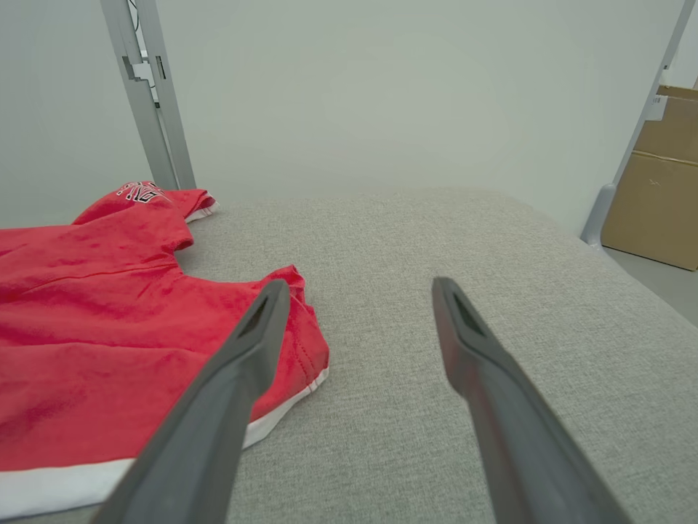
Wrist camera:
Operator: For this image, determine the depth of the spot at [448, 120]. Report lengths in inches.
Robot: 28.7 inches from the camera.
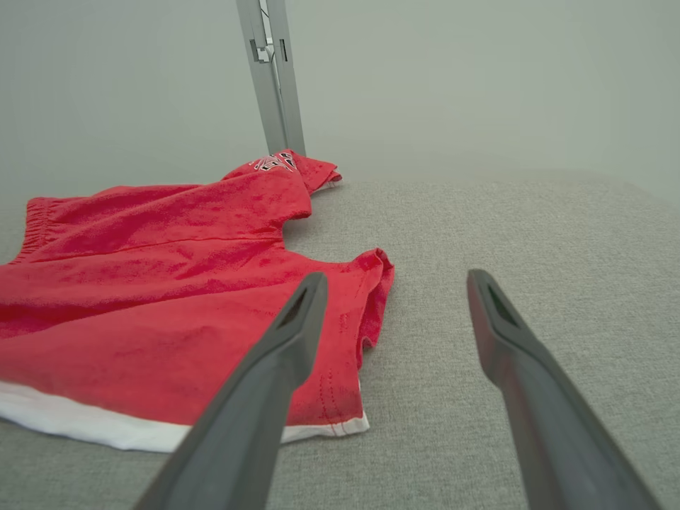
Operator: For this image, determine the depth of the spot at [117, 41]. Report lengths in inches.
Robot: 25.8 inches from the camera.
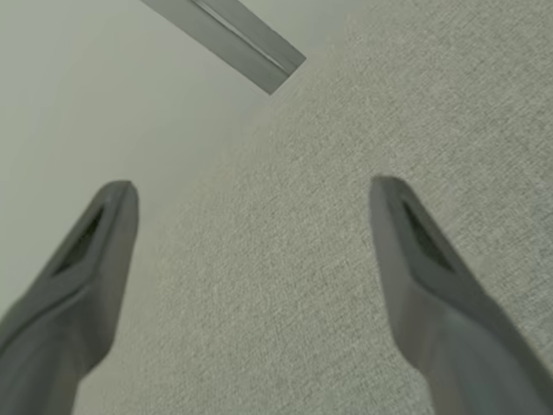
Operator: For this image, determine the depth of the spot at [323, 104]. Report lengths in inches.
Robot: 15.1 inches from the camera.
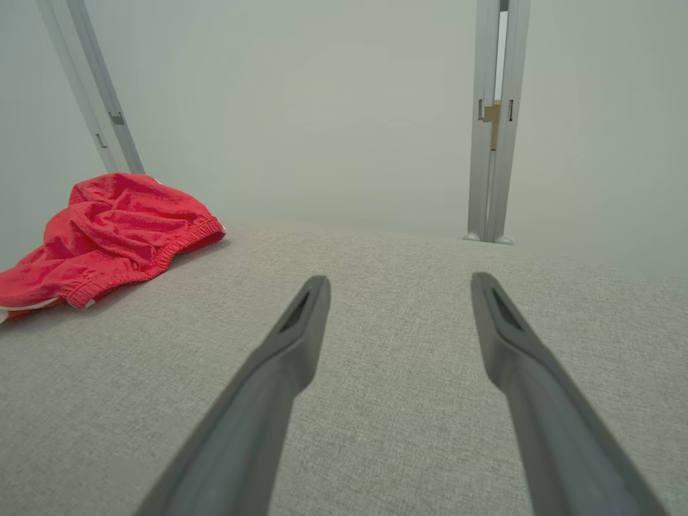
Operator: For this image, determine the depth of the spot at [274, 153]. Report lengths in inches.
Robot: 34.2 inches from the camera.
